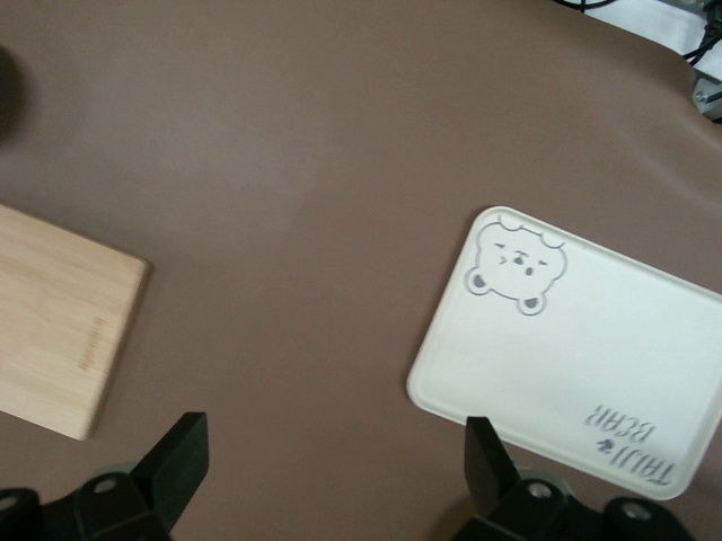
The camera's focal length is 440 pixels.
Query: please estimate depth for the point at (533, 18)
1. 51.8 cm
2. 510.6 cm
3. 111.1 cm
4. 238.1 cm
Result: 1
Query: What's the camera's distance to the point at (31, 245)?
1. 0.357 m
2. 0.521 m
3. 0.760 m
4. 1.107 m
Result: 2
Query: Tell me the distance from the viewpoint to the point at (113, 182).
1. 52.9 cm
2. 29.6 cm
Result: 1
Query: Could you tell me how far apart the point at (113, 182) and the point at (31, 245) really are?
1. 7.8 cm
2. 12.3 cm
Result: 2
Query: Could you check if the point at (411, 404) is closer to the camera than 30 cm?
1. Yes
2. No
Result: 2
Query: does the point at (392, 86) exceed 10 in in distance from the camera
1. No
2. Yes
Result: 2
